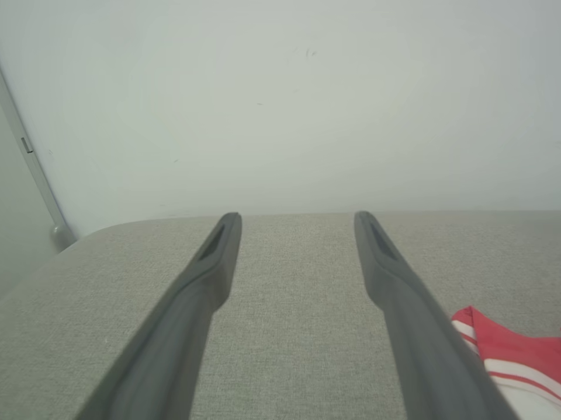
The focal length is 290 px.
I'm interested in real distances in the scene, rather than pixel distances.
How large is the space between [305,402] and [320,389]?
1.5cm

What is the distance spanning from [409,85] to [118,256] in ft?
1.941

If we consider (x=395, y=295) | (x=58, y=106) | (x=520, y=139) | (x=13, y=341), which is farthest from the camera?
(x=58, y=106)

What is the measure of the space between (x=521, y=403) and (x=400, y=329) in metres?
0.190

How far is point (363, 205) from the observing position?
671 millimetres

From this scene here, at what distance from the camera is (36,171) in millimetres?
728

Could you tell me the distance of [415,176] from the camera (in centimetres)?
62.3

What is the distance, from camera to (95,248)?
45.5cm

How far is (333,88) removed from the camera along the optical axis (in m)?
0.566

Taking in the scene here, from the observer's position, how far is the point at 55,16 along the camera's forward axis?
22.61 inches

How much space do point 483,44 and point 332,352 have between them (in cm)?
60.9

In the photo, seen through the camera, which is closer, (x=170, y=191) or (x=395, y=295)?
(x=395, y=295)

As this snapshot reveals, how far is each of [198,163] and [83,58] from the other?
0.313 meters

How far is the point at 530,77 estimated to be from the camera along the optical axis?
499 mm

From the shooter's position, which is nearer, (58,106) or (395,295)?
(395,295)

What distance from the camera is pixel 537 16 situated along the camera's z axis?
0.453 meters

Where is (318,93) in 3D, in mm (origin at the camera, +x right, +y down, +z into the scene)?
(78, -241, 575)

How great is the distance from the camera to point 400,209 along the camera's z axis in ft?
2.174

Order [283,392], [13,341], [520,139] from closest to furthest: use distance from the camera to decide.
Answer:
[283,392], [13,341], [520,139]

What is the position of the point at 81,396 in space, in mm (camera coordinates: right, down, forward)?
(-156, 147, 235)

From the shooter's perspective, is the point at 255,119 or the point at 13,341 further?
the point at 255,119

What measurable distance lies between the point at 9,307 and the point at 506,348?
0.507 metres

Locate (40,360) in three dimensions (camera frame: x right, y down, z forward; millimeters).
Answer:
(-217, 136, 271)
